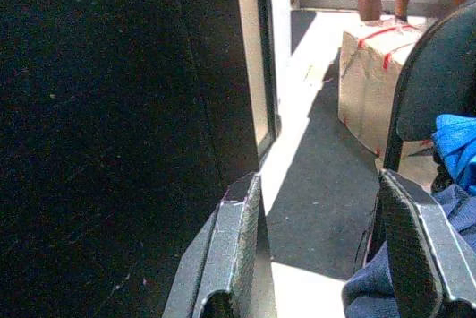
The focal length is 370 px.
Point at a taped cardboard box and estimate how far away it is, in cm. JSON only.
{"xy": [374, 78], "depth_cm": 105.6}
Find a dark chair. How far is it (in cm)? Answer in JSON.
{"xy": [441, 69], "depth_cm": 43.0}
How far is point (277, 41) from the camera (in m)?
1.107
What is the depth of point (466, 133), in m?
0.258
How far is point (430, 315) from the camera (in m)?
0.069
